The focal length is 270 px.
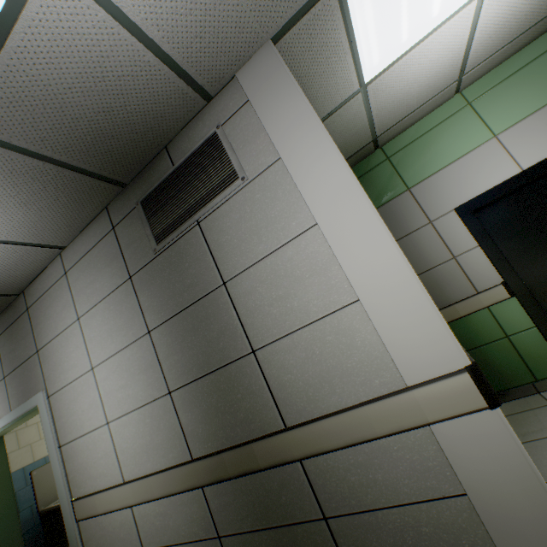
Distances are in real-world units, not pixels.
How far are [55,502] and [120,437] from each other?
2908mm

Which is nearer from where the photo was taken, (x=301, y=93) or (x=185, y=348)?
(x=301, y=93)

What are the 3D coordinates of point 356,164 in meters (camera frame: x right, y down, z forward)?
(1.14, -1.49, 3.74)

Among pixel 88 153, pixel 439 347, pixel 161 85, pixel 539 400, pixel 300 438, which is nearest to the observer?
pixel 439 347

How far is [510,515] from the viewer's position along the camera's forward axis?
1.15 metres

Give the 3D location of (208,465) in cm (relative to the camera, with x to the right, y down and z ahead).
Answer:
(-43, 127, 181)

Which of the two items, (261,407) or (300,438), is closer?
(300,438)

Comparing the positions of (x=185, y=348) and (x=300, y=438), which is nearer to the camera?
(x=300, y=438)

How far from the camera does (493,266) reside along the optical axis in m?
3.05

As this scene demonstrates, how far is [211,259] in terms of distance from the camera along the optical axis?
1.90 m

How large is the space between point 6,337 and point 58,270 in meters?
1.31

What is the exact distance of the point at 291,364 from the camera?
63.7 inches

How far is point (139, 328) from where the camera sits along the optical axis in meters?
2.20

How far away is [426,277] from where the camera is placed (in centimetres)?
334

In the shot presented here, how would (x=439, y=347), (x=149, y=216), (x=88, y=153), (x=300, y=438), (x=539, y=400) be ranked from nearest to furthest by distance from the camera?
1. (x=439, y=347)
2. (x=300, y=438)
3. (x=88, y=153)
4. (x=149, y=216)
5. (x=539, y=400)

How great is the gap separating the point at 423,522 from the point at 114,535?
8.03 ft

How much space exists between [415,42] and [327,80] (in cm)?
81

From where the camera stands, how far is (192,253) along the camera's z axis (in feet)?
6.48

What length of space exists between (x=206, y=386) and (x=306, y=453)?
776 mm

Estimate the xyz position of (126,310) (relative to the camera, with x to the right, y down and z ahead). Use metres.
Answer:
(-1.22, 0.31, 2.27)

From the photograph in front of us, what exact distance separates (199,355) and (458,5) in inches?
129

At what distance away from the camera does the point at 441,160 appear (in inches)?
130

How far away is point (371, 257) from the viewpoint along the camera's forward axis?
142 centimetres
